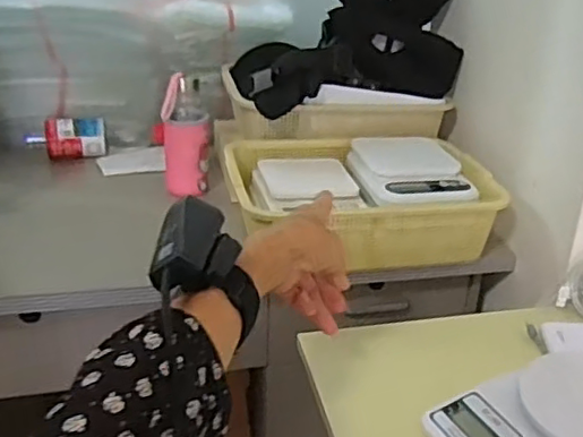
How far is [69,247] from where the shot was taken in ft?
3.534

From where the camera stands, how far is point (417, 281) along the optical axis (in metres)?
0.968

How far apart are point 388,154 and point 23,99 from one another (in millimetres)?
650

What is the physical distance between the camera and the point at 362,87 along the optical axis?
1.021 m

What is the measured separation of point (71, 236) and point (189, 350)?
29.78 inches

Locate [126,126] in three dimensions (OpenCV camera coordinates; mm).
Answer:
(-286, -164, 1245)

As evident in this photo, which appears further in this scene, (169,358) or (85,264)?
(85,264)

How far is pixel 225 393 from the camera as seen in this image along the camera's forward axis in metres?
0.400

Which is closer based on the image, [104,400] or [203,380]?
[104,400]

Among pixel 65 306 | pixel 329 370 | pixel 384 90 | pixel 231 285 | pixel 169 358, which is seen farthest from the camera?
pixel 384 90

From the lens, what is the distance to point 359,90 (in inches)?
40.08

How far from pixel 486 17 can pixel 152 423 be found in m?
0.861

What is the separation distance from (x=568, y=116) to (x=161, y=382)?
625 mm

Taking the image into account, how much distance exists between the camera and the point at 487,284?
3.246ft

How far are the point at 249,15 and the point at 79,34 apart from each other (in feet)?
0.936

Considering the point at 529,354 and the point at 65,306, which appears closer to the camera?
the point at 529,354

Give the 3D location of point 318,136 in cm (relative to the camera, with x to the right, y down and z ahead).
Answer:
(4.6, -12.7, 104.5)

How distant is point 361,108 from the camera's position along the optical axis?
1.024 m

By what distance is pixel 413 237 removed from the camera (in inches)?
35.31

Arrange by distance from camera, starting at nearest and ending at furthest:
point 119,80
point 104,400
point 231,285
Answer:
point 104,400
point 231,285
point 119,80

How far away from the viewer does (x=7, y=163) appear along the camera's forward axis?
1201 millimetres

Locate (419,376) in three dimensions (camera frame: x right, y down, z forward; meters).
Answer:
(0.134, 0.163, 0.682)
